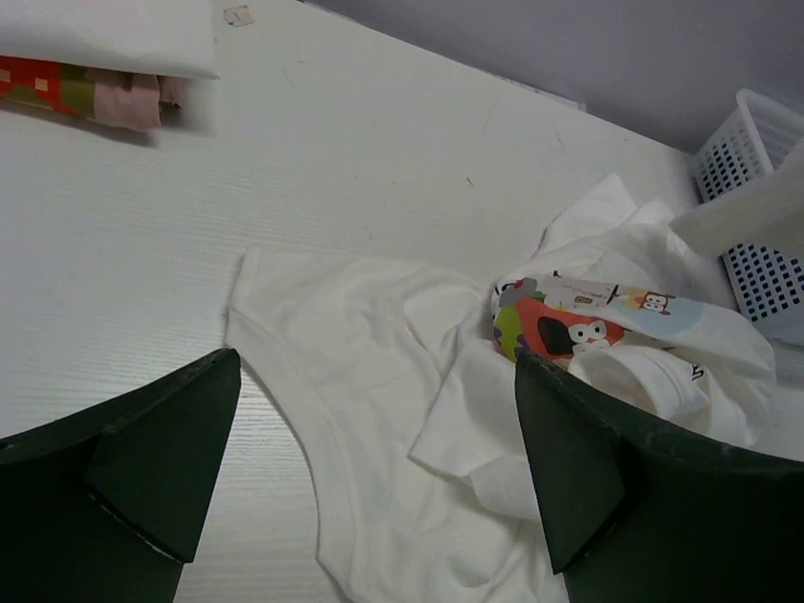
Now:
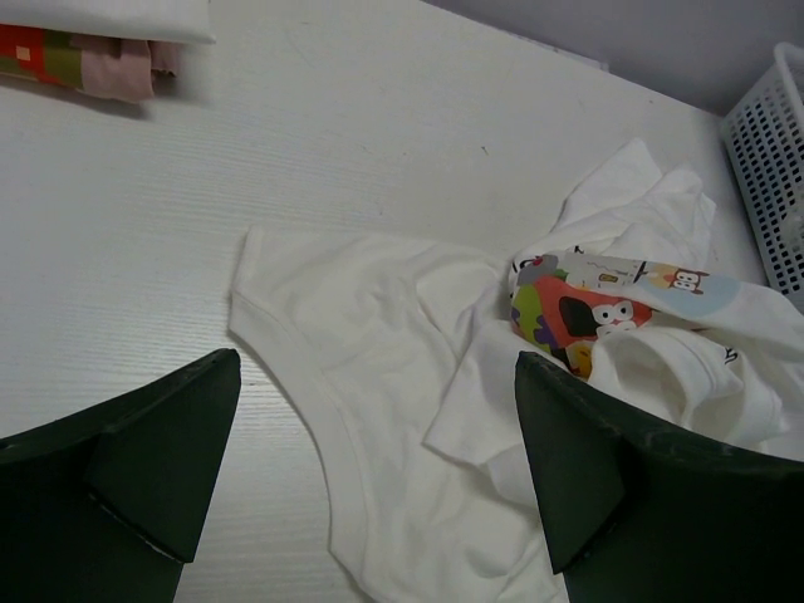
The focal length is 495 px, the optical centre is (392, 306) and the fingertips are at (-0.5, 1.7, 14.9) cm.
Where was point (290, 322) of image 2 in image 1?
[283, 338]
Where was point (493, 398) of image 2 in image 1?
[475, 413]
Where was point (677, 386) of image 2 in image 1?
[648, 401]
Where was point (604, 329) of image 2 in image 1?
[580, 347]
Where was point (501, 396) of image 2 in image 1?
[484, 411]
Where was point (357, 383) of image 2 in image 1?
[346, 397]
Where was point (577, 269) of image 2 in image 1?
[554, 291]
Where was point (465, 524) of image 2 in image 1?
[449, 534]
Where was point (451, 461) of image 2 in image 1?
[435, 473]
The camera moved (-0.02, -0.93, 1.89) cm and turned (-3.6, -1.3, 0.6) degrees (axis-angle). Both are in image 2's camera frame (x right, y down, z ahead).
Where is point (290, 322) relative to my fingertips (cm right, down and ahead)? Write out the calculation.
Same point in image 1: (283, 338)
Lens distortion: small
With the camera's turn undone = (283, 338) rotated by (3.6, 1.3, -0.6) degrees = (295, 308)
Shift in y = 308 - 322 = -14 px
Pixels from centre = 308 - 306 = 2 px
Depth = (focal length × move down - pixels from centre × move ahead) / shift = (495 × (-0.93) - 2 × 1.89) / (-14) = (-460.35 - 3.78) / (-14) = -464.13 / (-14) = 33.2 cm
Right of the camera = (x - centre x) × depth / focal length = (290 - 392) × 33.2 / 495 = -6.8 cm
Down from the camera = (y - centre y) × depth / focal length = (322 - 306) × 33.2 / 495 = 1.1 cm
From the fingertips = (right, down, depth) - fingertips = (-6.8, 1.1, 33.2) - (-0.5, 1.7, 14.9) = (-6.3, -0.6, 18.3) cm
Would the fingertips close on that exact spot? no
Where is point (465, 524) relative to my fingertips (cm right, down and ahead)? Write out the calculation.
Same point in image 1: (449, 534)
Lens distortion: small
With the camera's turn undone = (449, 534) rotated by (3.6, 1.3, -0.6) degrees = (461, 497)
Shift in y = 497 - 524 = -27 px
Pixels from centre = 497 - 306 = 191 px
Depth = (focal length × move down - pixels from centre × move ahead) / shift = (495 × (-0.93) - 191 × 1.89) / (-27) = (-460.35 - 360.99) / (-27) = -821.34 / (-27) = 30.4 cm
Right of the camera = (x - centre x) × depth / focal length = (465 - 392) × 30.4 / 495 = 4.5 cm
Down from the camera = (y - centre y) × depth / focal length = (524 - 306) × 30.4 / 495 = 13.4 cm
From the fingertips = (right, down, depth) - fingertips = (4.5, 13.4, 30.4) - (-0.5, 1.7, 14.9) = (5.0, 11.7, 15.5) cm
Would the fingertips close on that exact spot? no
